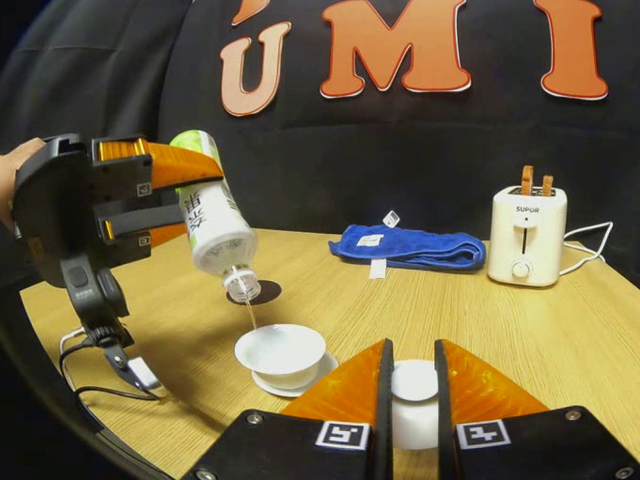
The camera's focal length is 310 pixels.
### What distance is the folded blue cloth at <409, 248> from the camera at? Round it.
~22 inches

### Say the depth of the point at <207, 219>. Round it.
~10 inches

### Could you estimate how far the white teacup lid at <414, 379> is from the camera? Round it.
~4 inches

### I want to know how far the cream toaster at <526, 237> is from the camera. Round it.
~14 inches

